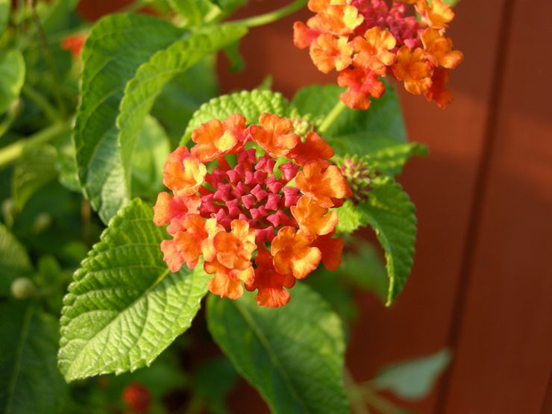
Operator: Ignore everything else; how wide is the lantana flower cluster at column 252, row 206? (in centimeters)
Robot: 3.4
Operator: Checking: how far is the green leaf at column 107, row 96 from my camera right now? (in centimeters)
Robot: 20.3
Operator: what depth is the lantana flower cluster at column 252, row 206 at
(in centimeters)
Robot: 17.6
